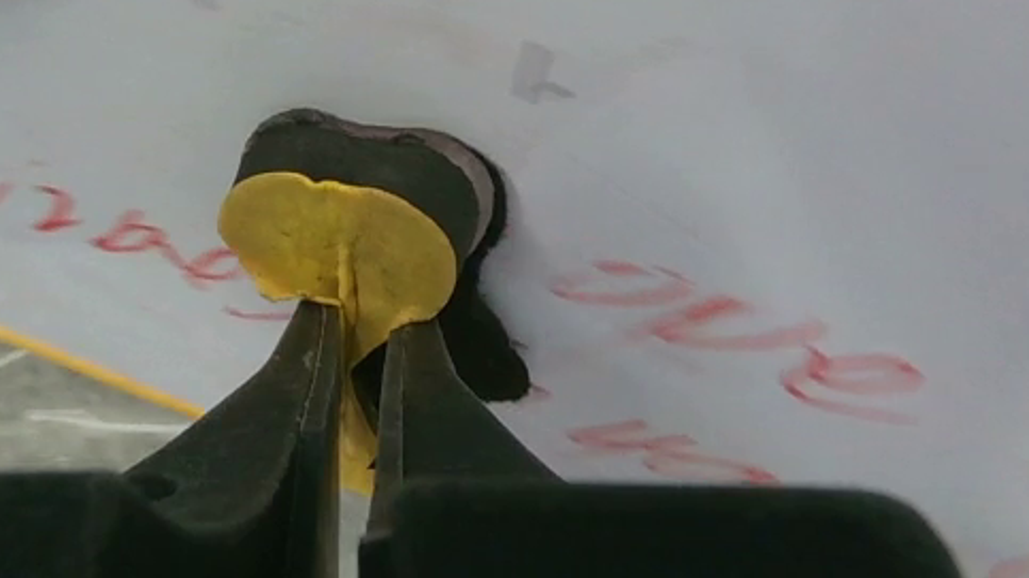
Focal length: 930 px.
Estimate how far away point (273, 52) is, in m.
0.128
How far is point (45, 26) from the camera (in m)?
0.135
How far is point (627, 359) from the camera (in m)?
0.163
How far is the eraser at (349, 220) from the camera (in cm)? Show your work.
Real size ~ 3.3 cm
Edges: (241, 159), (456, 280)
Size in pixels = sqrt((456 - 241)**2 + (280 - 159)**2) = 247 px
Distance from the camera = focal length * real size / size in pixels = 930 * 3.3 / 247 = 12.4 cm
